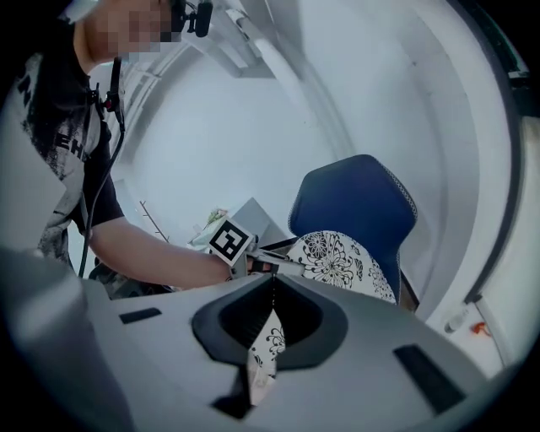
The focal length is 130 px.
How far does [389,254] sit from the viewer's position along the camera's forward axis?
36.1 cm

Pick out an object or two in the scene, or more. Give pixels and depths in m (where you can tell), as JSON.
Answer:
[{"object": "cushion", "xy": [337, 257]}, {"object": "chair", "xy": [363, 202], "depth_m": 0.369}]

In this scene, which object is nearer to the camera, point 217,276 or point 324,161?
point 217,276

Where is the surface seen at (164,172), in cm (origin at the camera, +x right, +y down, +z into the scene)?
(-173.6, -65.9, 162.1)

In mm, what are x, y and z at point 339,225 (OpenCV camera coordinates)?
(253, 45, 452)

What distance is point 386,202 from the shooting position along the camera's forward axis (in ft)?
1.018

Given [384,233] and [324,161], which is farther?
[324,161]

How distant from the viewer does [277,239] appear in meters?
1.657

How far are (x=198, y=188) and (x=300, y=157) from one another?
1371 mm

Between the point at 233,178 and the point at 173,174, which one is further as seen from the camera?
the point at 173,174

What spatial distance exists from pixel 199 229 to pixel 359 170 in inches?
56.98

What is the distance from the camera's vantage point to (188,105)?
1.147 metres

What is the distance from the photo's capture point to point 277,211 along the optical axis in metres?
1.491

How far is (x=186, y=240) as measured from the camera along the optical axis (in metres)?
2.099

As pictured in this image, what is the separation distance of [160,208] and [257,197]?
2.001m

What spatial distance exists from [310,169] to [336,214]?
0.905 metres

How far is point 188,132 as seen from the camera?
4.256 feet

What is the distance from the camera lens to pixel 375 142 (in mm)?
466
